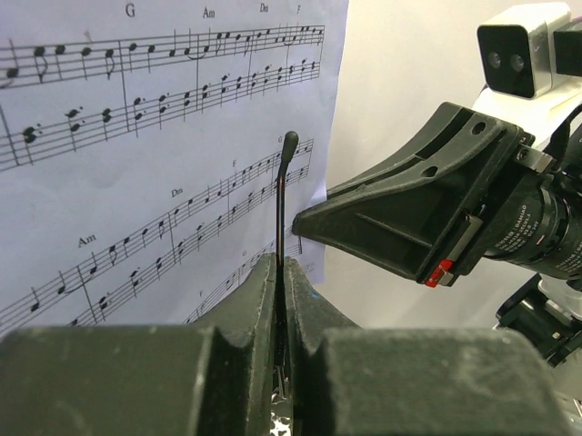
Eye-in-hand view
Q: Find the distance between pixel (441, 323) and the camera. Use centimeters.
A: 76.0
Q: Taking pixel (199, 236) as the closer one, how much farther is pixel (326, 124), in centimeters?
A: 3.8
Q: In this picture, how far from the camera is pixel (275, 20), in centimeters?
A: 14.0
Q: Depth of pixel (460, 262) from the viewer, in centimeters?
A: 20.6
Q: Find out if pixel (307, 102) is farther than 8 cm from the camera
Write 1 for yes and 0 for no.
A: 1
